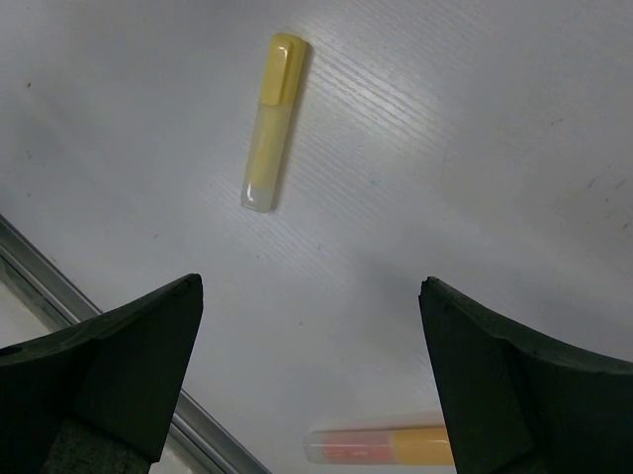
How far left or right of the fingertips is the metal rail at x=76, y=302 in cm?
24.4 left
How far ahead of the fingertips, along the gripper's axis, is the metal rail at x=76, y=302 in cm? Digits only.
11.3
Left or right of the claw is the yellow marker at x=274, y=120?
left
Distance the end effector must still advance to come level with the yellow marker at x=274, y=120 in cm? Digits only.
14.1
